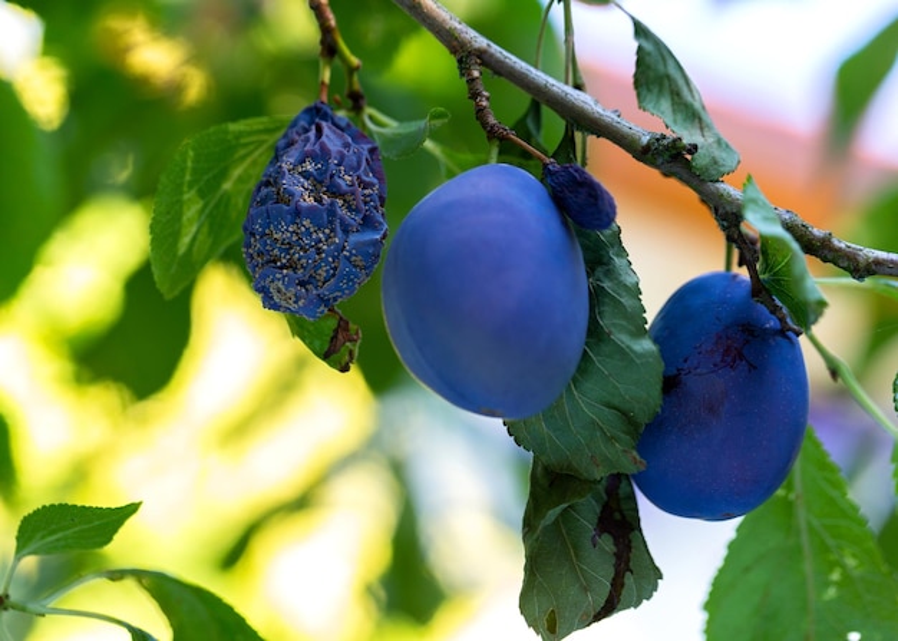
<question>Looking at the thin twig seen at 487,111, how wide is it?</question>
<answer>0.003 meters</answer>
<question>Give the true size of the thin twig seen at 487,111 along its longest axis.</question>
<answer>0.025 meters</answer>
